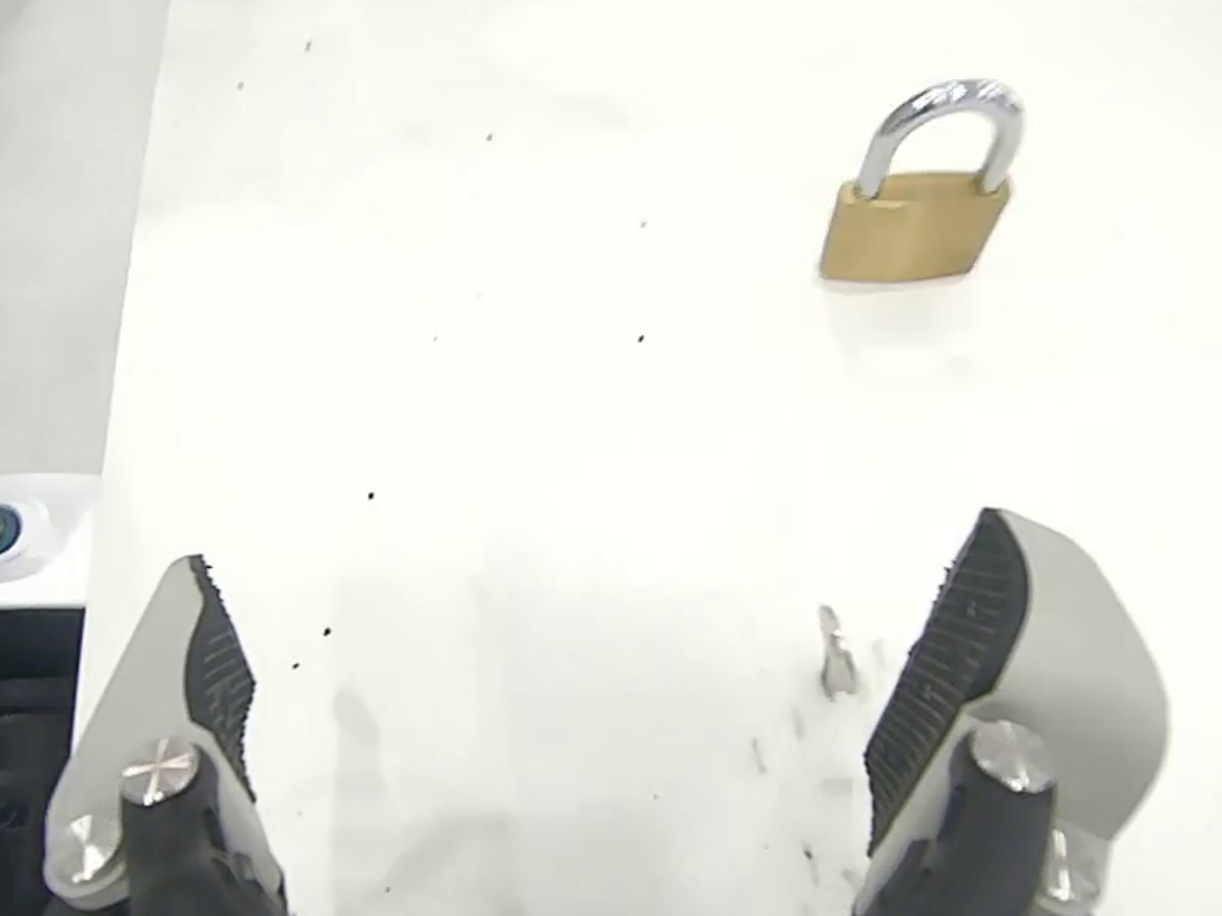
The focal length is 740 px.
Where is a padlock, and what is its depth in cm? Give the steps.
Position in the image: (898, 229)
Opposite edges: (879, 282), (983, 79)
Apparent size = sqrt((983 - 879)^2 + (282 - 79)^2) = 228 px
Actual size ≈ 5.9 cm
Distance from the camera = focal length * actual size / apparent size = 740 * 5.9 / 228 = 19.1 cm
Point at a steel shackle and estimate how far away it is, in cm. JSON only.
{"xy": [946, 98], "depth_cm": 17.1}
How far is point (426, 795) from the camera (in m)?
0.18
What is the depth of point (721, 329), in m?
0.22
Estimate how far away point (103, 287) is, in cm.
104.7
